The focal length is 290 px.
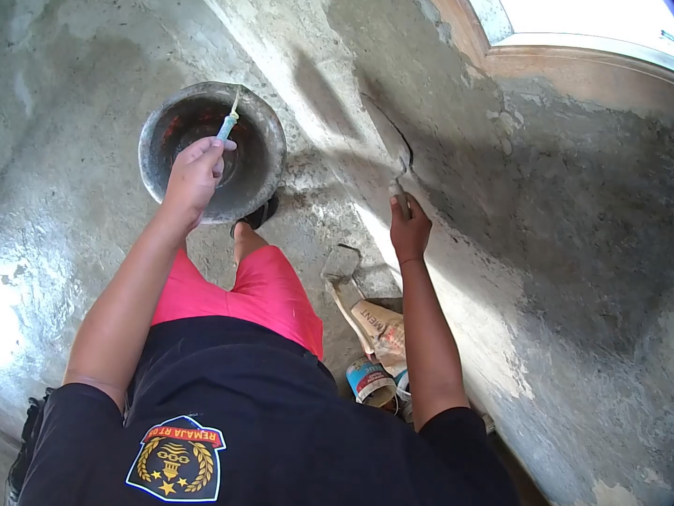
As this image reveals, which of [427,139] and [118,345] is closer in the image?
[118,345]

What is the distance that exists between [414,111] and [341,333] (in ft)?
4.831

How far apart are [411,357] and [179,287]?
0.463 meters

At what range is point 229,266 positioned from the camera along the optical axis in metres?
1.264

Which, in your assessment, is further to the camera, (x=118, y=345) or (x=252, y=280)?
(x=252, y=280)

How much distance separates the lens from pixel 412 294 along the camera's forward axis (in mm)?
494

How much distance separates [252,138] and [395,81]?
1.223 feet

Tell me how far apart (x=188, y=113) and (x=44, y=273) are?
1154mm

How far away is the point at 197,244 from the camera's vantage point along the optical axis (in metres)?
1.149

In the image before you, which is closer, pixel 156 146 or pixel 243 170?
pixel 156 146

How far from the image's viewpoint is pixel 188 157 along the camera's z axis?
0.306 meters

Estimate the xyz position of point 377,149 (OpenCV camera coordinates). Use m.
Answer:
(0.101, -0.245, 0.656)

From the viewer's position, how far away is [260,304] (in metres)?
0.568

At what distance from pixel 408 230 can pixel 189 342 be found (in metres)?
0.422

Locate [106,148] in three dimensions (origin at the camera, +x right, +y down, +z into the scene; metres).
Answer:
(-0.892, -0.431, 0.812)

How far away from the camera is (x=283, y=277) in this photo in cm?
69.6

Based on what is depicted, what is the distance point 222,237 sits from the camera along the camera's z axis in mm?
1196

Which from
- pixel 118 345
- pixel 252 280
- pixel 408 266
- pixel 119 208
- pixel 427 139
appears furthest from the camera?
pixel 119 208

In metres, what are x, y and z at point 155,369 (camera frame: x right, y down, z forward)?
(-0.254, 0.167, 0.325)

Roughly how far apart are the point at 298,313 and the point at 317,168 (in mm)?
758

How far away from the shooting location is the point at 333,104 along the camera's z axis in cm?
66.3

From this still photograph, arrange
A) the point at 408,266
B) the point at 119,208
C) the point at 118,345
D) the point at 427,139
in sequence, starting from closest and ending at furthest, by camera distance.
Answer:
the point at 118,345 → the point at 427,139 → the point at 408,266 → the point at 119,208

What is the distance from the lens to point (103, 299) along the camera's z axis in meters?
0.248
